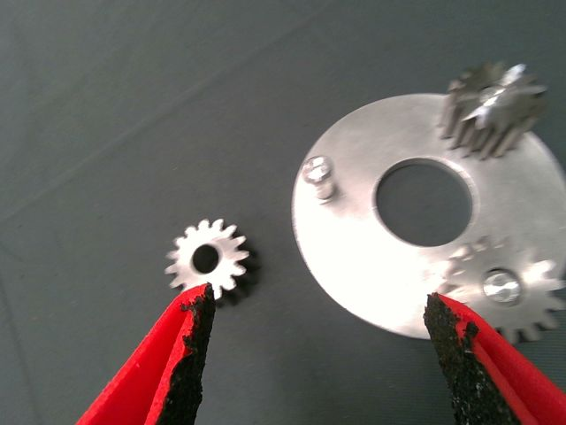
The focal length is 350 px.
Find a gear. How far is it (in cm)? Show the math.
Pixel: (215, 236)
Edge pixels: (177, 248), (242, 265)
Apparent size = √((242 − 177)² + (265 − 248)²) = 67 px
Real size ≈ 3.4 cm
Distance from the camera = focal length × real size ÷ apparent size = 350 × 3.4 ÷ 67 = 17.8 cm
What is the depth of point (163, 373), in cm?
6.8
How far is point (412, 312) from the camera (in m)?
0.161
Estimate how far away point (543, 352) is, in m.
0.152
